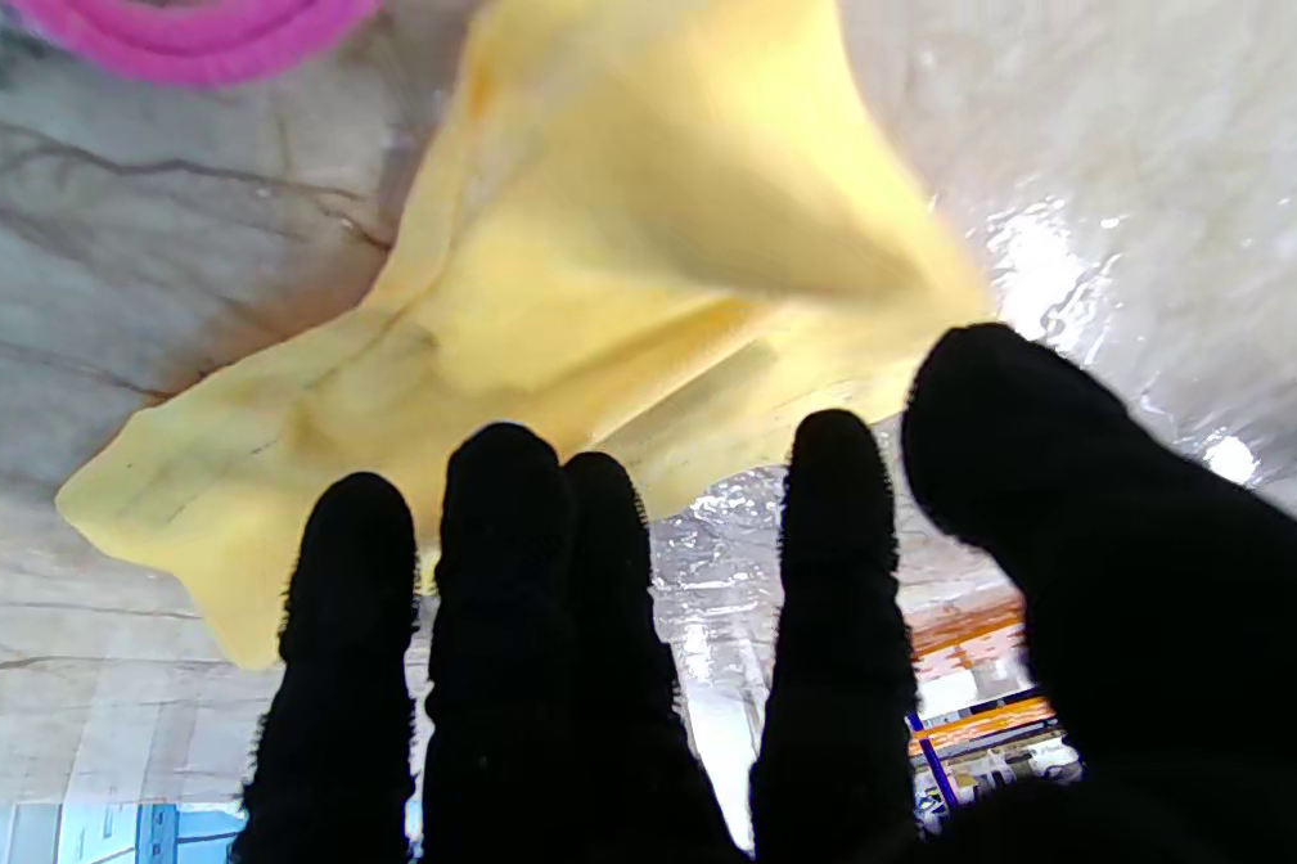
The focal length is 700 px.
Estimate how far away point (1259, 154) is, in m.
0.125
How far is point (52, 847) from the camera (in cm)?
32.6
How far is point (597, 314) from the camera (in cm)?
12.0
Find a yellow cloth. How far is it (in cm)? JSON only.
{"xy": [680, 274], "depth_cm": 11.6}
